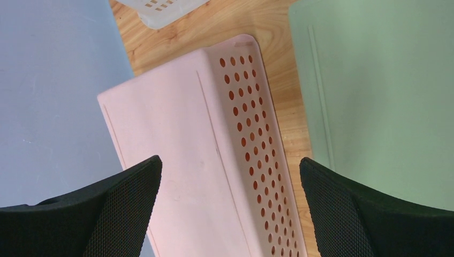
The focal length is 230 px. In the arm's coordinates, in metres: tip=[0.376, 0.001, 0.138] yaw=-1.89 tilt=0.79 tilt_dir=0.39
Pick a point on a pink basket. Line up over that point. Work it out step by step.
Pink basket: at (189, 113)
Spot straight below the gripper: (295, 120)
Error right in the image: about -0.071 m
Error up in the image: about 0.013 m
Image right, in the arm's axes = (cos(yaw), sin(yaw)) = (cos(-1.89), sin(-1.89)) = (-0.314, -0.949)
Image up, in the arm's axes = (-sin(yaw), cos(yaw)) = (0.949, -0.314)
Move = error right * image right + error up * image up = -0.071 * (-0.314, -0.949) + 0.013 * (0.949, -0.314) = (0.035, 0.063) m
Goal = tip + move = (0.376, 0.001) + (0.035, 0.063) = (0.411, 0.064) m
Distance to move = sqrt(0.035^2 + 0.063^2) = 0.072 m
Already lined up (within 0.02 m)? 0.072 >= 0.02, so no
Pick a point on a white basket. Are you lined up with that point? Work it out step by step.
White basket: at (159, 12)
Spot straight below the gripper: (295, 120)
Error right in the image: about -0.178 m
Error up in the image: about 0.117 m
Image right, in the arm's axes = (cos(yaw), sin(yaw)) = (cos(-1.89), sin(-1.89)) = (-0.314, -0.949)
Image up, in the arm's axes = (-sin(yaw), cos(yaw)) = (0.949, -0.314)
Move = error right * image right + error up * image up = -0.178 * (-0.314, -0.949) + 0.117 * (0.949, -0.314) = (0.167, 0.132) m
Goal = tip + move = (0.376, 0.001) + (0.167, 0.132) = (0.543, 0.133) m
Distance to move = sqrt(0.167^2 + 0.132^2) = 0.213 m
Lined up (within 0.02 m)? 0.213 >= 0.02, so no
